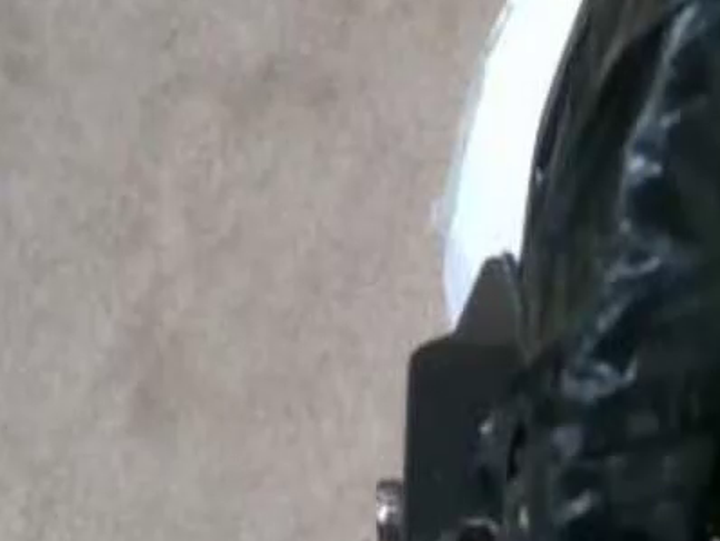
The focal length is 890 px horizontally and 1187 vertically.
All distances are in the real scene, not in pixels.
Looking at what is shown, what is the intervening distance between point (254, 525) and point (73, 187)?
0.20 meters

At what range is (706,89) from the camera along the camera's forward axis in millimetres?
85

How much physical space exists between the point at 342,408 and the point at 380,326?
1.57 inches

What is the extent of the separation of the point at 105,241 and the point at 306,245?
0.12 meters

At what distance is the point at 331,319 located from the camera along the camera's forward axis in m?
0.48

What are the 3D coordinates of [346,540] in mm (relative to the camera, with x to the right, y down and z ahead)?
(-6, 100, 433)

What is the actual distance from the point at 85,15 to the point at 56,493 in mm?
241

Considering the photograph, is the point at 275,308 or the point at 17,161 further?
the point at 17,161

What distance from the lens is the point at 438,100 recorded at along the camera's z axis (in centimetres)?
52.4

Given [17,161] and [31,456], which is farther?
[17,161]

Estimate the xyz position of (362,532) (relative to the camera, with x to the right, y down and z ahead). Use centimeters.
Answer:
(0.2, 9.7, 43.3)

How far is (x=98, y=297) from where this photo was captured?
511 mm

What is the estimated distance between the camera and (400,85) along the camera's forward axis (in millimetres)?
532

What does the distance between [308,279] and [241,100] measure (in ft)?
0.34

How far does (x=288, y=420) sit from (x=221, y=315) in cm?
6.4

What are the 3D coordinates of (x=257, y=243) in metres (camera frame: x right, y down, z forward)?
(-0.057, -0.011, 0.509)

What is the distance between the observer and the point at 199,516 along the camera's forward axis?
0.45m

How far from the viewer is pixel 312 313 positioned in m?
0.49

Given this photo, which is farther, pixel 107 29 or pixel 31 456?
pixel 107 29

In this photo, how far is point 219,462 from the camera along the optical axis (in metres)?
0.46

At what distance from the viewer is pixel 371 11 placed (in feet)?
1.82
